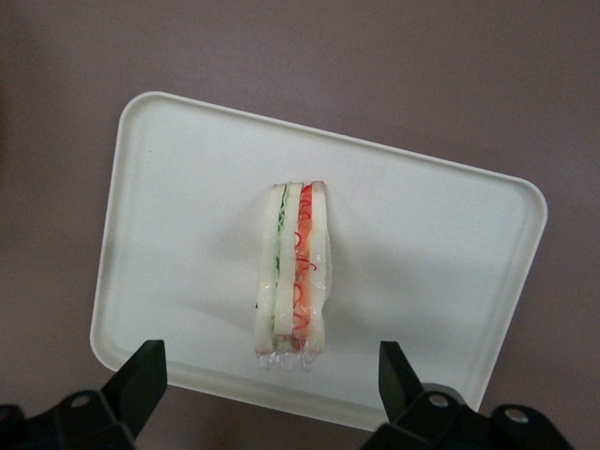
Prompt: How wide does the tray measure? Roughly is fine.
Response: Approx. 270 mm

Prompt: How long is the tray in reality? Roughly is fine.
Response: Approx. 386 mm

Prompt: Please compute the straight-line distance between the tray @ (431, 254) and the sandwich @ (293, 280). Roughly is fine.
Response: Approx. 146 mm

